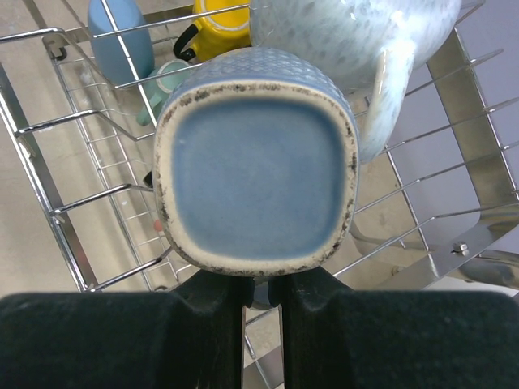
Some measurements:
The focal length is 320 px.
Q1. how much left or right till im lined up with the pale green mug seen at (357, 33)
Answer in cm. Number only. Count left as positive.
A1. -3.7

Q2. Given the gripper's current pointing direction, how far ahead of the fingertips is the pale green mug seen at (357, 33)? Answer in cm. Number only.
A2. 4.4

